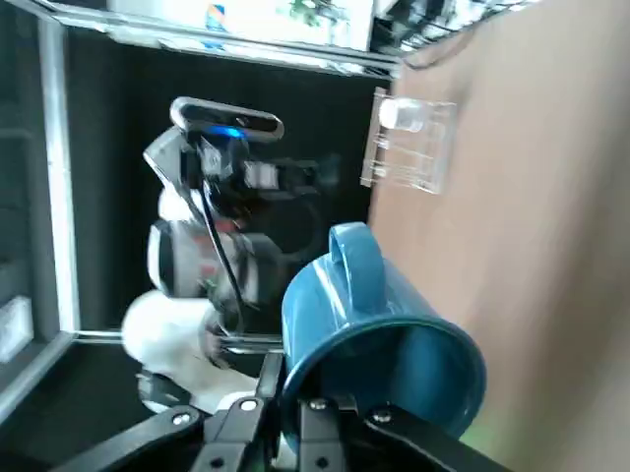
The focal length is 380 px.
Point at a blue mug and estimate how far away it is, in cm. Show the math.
Location: (333, 309)
Edge pixels: (283, 336), (456, 327)
Size in the image = sqrt((456 - 283)**2 + (336 - 327)**2) = 173 px
Actual size ~ 6.2 cm
Distance from the camera = focal length * actual size / size in the image = 380 * 6.2 / 173 = 13.6 cm
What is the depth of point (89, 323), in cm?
148.9
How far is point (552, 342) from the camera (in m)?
0.574
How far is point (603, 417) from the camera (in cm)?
48.4
